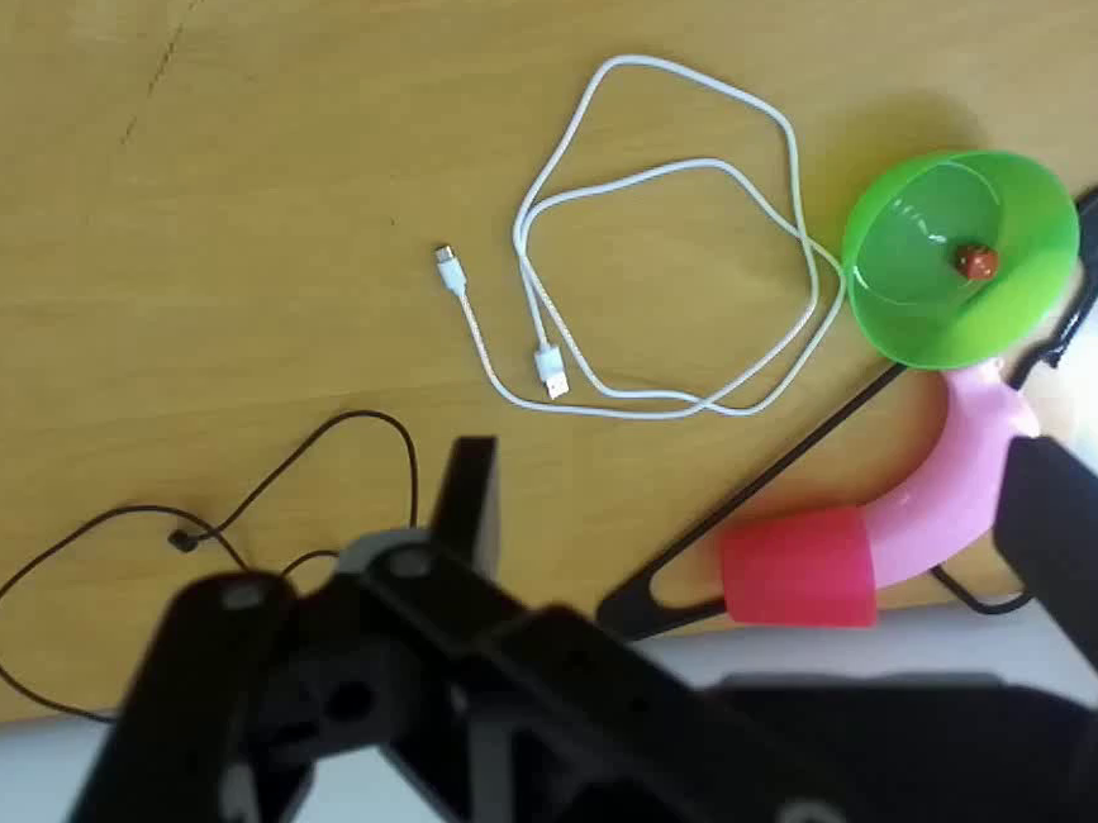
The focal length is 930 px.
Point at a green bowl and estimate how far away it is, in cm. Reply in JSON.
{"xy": [942, 320], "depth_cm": 53.1}
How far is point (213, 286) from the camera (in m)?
0.490
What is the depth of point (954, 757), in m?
0.085
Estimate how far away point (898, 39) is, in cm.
46.3
